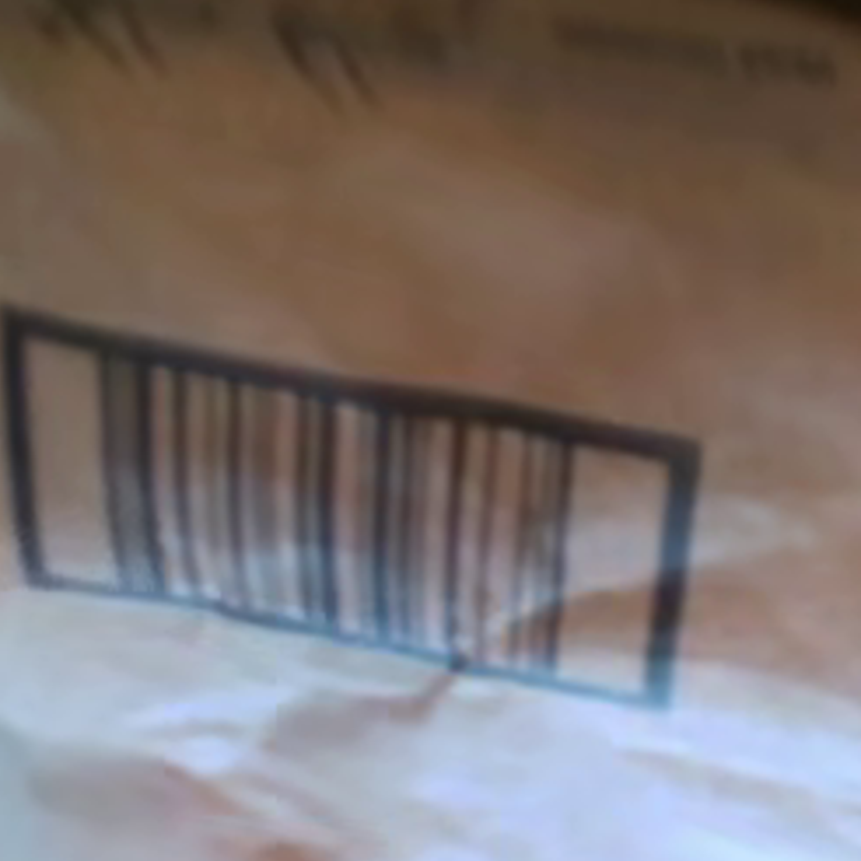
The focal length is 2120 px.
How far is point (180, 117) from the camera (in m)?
0.210
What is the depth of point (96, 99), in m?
0.211
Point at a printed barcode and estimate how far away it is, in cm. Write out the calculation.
Location: (467, 533)
Opposite edges: (8, 447), (682, 573)
Span in pixels = √((682 - 8)² + (573 - 447)²) = 686 px
Physical span ≈ 7.6 cm
Distance from the camera = focal length × physical span / span in pixels = 2120 × 7.6 / 686 = 23.5 cm
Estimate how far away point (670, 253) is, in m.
0.209
